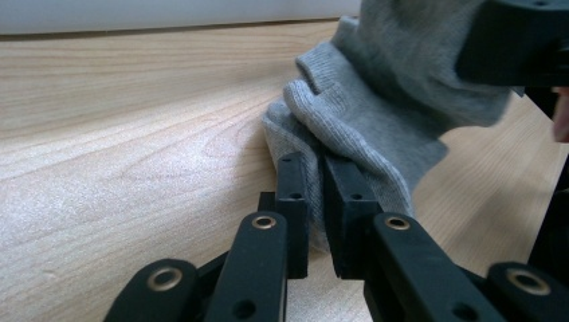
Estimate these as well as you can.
Query: Taking pixel (x=73, y=307) as the closer one, how much farther is pixel (x=477, y=260) in centimeters? A rough figure will do. Say it as you would aloud.
Result: nine centimetres
Query: So how far away from us is pixel (x=133, y=82) in this picture in centimeters? A rough figure will do. Say it as you would aloud.
Result: twelve centimetres
Query: Please give distance of pixel (x=34, y=263) from pixel (x=477, y=260). Measure in centimeters. A rough figure will do. Say it as you would aloud.
Result: twenty centimetres
Query: depth of pixel (x=505, y=122)
Measure in centimeters. A rough figure will do. Say it as you would aloud.
Result: thirty-one centimetres
Query: Give me the range from the camera to pixel (x=464, y=14). Measure in centimeters. A rough figure will do. Say it as you would aloud.
Result: eight centimetres
Query: Given 20 centimetres, is pixel (x=34, y=263) nearer the camera than that? Write 1 for yes and 0 for no.
Result: 1
Query: Estimate depth: pixel (x=473, y=50). Measure in centimeters. A rough figure will do. Say it as you would aloud.
Result: eight centimetres
Query: Say how far pixel (x=464, y=14) is from pixel (x=473, y=50). Measure in centimeters. A rough figure will do. Say it as you would aloud.
Result: one centimetre
